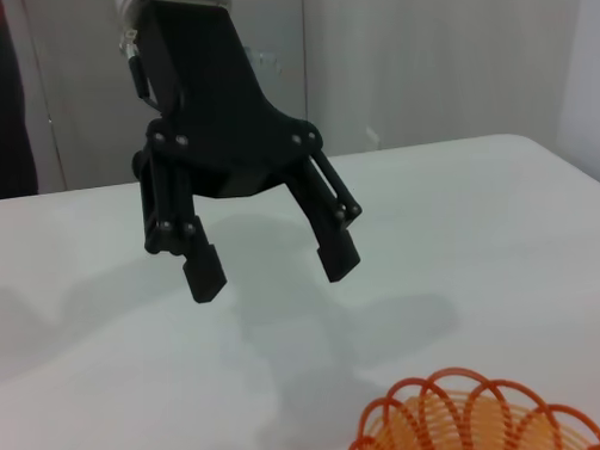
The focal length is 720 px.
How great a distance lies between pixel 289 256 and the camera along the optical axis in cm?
62.7

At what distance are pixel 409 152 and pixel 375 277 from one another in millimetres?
274

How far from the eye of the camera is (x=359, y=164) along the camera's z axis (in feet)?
2.637

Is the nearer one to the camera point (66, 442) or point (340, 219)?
point (340, 219)

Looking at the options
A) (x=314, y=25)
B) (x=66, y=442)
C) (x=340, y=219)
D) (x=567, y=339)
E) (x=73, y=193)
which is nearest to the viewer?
(x=340, y=219)

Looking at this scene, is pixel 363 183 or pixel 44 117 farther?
pixel 44 117

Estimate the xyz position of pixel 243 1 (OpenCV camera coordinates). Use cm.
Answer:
(-15.7, -62.3, 204.8)

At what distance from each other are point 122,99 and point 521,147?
1.542 metres

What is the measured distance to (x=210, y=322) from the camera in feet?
1.770

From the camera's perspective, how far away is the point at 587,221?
686 mm

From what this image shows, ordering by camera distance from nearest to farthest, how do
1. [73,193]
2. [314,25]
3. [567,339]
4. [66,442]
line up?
1. [66,442]
2. [567,339]
3. [73,193]
4. [314,25]

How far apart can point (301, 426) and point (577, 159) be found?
537 millimetres

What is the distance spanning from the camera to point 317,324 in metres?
0.539

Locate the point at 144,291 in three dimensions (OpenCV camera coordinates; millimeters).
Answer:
(-124, 54, 576)

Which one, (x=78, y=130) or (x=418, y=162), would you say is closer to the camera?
(x=418, y=162)

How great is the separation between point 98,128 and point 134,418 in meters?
1.858

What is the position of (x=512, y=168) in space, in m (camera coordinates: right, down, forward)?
(0.229, -0.060, 0.793)

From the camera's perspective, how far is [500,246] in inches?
25.38

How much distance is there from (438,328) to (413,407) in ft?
0.551

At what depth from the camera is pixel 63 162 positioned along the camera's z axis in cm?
222.4

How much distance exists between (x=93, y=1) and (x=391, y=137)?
3.102ft

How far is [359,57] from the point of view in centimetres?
174.0

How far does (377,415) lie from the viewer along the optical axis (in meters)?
0.387
